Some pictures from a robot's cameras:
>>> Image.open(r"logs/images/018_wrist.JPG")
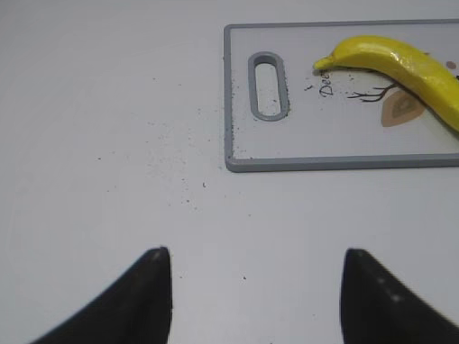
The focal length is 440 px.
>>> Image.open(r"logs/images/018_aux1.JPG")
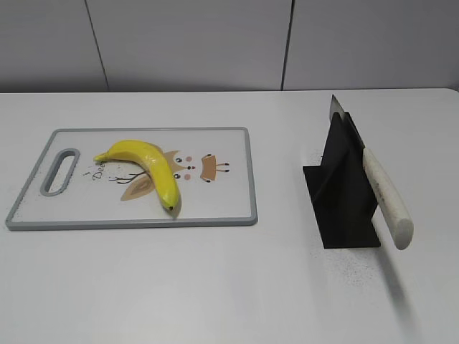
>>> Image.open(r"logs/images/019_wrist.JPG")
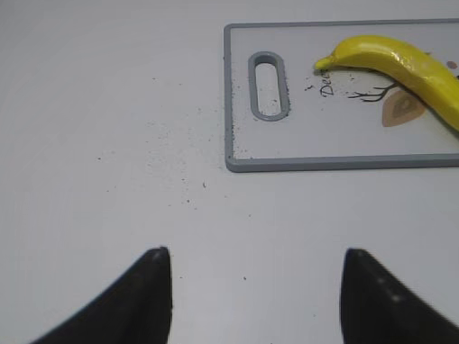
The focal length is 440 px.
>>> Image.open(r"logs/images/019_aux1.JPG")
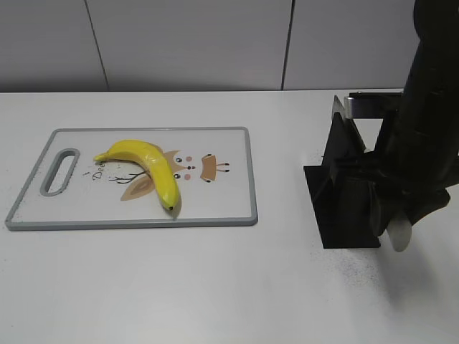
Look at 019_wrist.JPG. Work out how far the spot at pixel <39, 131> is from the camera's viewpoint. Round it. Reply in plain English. The depth is 18 inches.
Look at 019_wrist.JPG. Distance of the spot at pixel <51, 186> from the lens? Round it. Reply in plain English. About 17 inches from the camera.
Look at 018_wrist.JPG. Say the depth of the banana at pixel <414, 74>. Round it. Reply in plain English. I'd estimate 17 inches.
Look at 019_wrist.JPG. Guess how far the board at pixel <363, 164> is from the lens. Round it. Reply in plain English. That's 16 inches.
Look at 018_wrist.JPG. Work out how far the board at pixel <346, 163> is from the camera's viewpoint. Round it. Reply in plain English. It's roughly 16 inches from the lens.
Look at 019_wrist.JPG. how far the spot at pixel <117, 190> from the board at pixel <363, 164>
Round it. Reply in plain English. My estimate is 9 inches.
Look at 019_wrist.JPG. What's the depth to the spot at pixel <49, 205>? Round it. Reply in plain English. It's roughly 16 inches from the lens.
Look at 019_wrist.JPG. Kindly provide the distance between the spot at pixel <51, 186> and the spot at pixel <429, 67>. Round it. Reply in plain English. Straight line: 15 inches.
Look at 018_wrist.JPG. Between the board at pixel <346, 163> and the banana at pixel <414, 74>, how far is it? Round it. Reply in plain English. Just about 5 inches.
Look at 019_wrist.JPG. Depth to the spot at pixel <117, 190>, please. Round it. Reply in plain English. The spot at pixel <117, 190> sits about 16 inches away.
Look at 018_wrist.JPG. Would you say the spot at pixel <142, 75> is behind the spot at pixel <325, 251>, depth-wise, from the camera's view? Yes.
